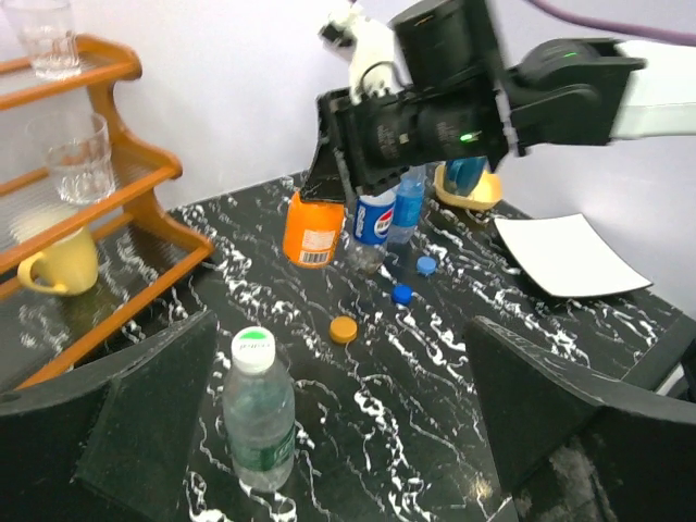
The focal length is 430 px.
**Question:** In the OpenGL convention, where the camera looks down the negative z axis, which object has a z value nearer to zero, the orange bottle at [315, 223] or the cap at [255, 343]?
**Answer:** the cap

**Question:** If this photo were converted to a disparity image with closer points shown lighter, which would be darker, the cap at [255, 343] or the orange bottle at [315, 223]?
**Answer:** the orange bottle

